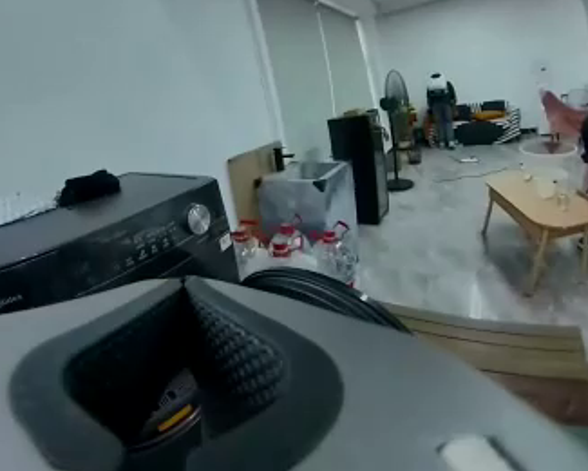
[request] Please tell me the depth of the spot at pixel (55, 187) as seen from the camera. No need to be exact.
[reply] 84 cm
[request] Distance from the spot at pixel (132, 111) to the spot at pixel (28, 276)? No need to be exact.
[reply] 110 cm
[request] Estimate how far from the lens the spot at pixel (28, 276) is. No need to be exact.
[reply] 30 cm
[request] i need the depth for the spot at pixel (398, 265)
No need to be exact.
[reply] 220 cm
[request] distance from camera to the spot at pixel (132, 111)? No need to be exact.
[reply] 107 cm
